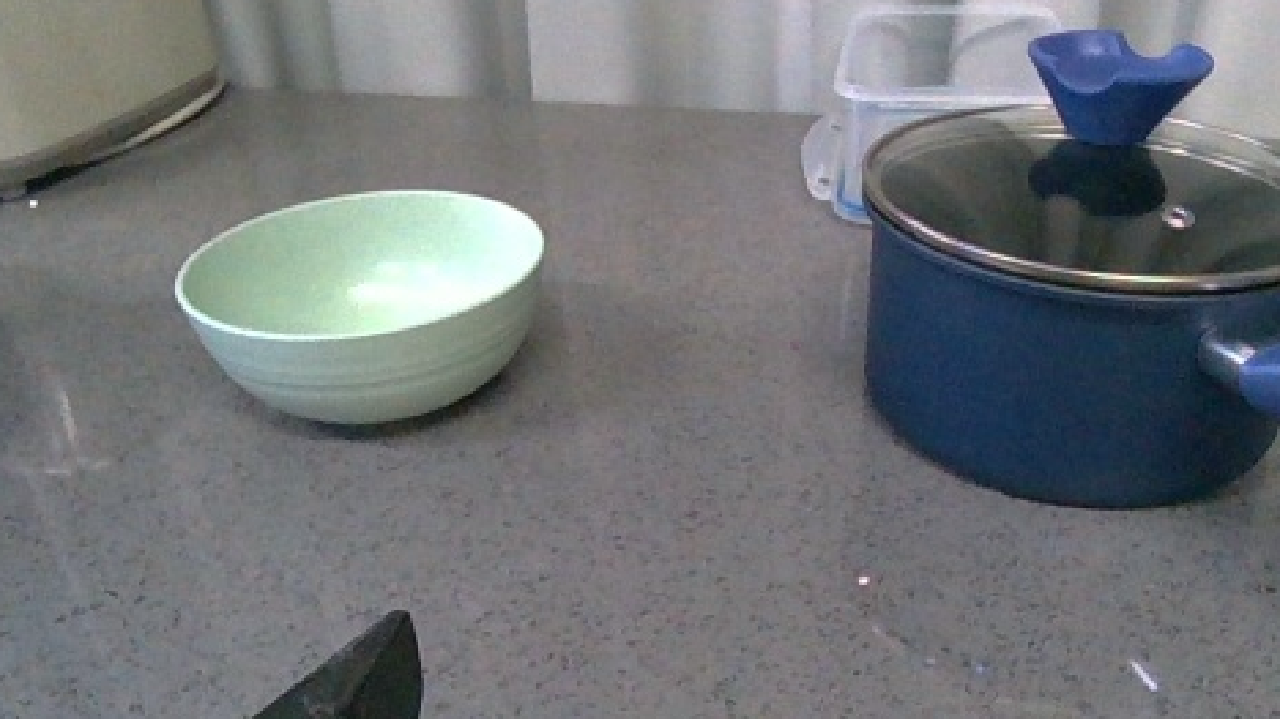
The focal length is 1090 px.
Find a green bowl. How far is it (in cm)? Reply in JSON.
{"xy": [354, 304], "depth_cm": 47.4}
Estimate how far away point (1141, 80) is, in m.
0.352
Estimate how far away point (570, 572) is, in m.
0.348
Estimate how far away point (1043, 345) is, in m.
0.347
